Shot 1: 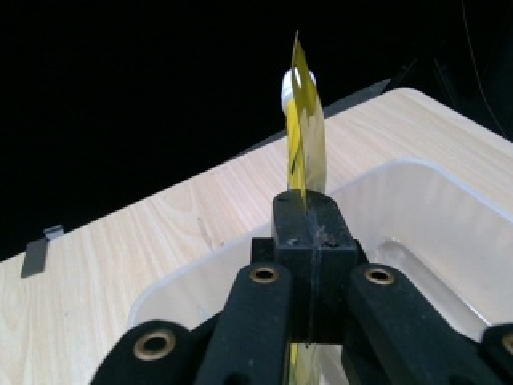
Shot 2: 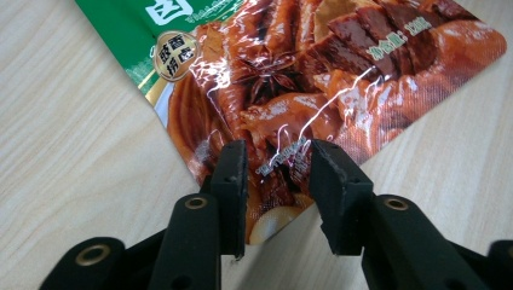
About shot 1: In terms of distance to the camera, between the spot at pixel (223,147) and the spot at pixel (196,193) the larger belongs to the spot at pixel (223,147).
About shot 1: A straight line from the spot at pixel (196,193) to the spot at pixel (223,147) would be 57.7cm long.
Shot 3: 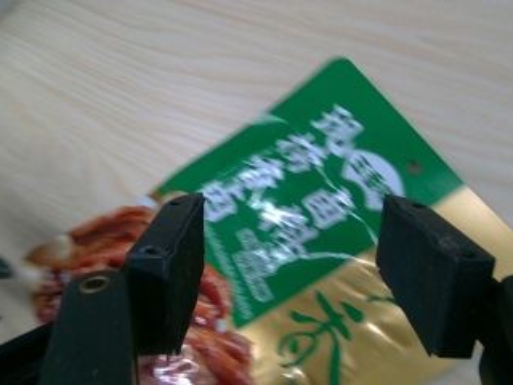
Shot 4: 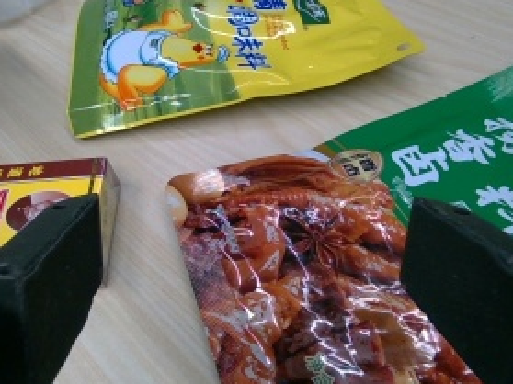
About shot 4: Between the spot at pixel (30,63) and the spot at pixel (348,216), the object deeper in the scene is the spot at pixel (30,63).
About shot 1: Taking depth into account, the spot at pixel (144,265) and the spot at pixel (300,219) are 28.8cm apart.
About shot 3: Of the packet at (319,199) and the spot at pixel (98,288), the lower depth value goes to the spot at pixel (98,288).
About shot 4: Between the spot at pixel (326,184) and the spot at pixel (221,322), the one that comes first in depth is the spot at pixel (221,322).
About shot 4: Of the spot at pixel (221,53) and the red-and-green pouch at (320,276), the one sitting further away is the spot at pixel (221,53).
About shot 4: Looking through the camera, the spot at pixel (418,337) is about 15.7cm away.
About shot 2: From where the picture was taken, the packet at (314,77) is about 12.1cm away.
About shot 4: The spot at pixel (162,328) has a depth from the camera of 16.9cm.
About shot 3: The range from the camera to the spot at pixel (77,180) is 23.3cm.
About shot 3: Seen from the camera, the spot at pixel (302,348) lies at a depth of 15.9cm.
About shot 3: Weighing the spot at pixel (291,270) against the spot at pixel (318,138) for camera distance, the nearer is the spot at pixel (291,270).
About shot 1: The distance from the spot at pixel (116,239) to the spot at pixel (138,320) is 17.7cm.
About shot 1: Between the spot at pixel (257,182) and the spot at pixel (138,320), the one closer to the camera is the spot at pixel (138,320).
